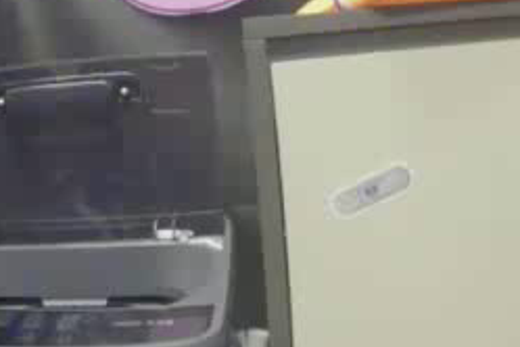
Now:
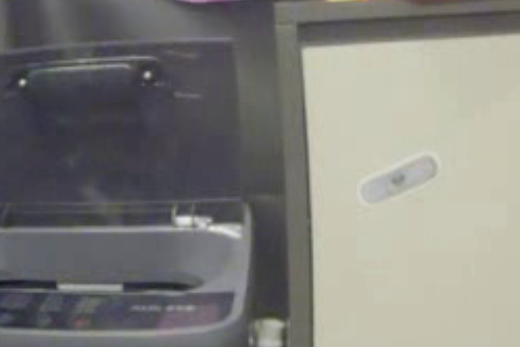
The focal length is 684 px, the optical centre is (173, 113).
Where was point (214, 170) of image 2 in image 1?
[192, 184]
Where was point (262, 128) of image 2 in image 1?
[237, 141]
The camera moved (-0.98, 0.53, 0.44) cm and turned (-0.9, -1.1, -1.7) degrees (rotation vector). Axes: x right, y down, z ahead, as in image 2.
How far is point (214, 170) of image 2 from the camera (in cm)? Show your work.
Match in image 1: (192, 184)
Lens distortion: too large to triangulate
Depth by eye ≈ 76.2 cm
